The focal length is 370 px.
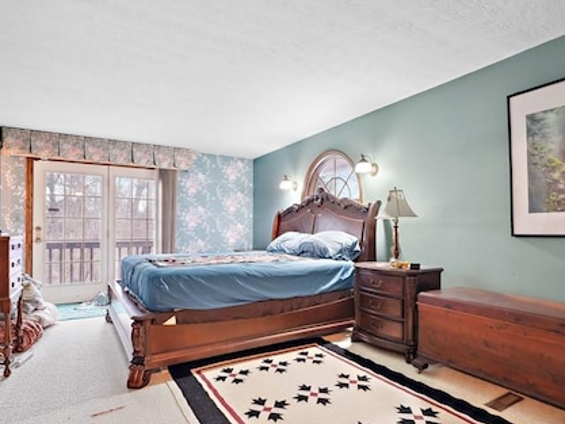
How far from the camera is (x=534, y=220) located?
8.22 feet

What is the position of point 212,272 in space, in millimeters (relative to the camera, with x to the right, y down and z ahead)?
(-530, 471, 2832)

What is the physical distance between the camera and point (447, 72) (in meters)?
3.00

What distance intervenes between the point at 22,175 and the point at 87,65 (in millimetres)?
2874

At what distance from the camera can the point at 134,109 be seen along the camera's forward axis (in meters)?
4.04

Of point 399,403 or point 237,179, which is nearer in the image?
point 399,403

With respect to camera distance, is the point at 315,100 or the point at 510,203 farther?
the point at 315,100

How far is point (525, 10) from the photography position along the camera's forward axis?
213 cm

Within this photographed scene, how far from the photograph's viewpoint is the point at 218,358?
290 centimetres

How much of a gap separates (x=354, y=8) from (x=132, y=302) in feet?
8.88

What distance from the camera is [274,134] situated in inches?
197

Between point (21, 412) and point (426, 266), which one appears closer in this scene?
point (21, 412)

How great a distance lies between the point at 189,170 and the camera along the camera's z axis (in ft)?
19.6

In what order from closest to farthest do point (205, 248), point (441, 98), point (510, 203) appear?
point (510, 203), point (441, 98), point (205, 248)

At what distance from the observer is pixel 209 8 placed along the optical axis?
221 centimetres

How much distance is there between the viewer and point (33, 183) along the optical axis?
5.15 meters

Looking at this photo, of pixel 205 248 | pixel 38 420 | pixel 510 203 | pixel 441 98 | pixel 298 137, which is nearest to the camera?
pixel 38 420

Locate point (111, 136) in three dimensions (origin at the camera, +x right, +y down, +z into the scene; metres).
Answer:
(-2.31, -1.02, 5.19)

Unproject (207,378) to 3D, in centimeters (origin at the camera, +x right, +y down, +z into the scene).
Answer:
(-50, 114, 251)

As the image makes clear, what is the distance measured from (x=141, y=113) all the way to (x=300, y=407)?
3.46 meters

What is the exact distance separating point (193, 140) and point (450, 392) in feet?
14.6

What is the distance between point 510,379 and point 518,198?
129 centimetres

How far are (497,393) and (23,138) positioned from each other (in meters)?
5.72
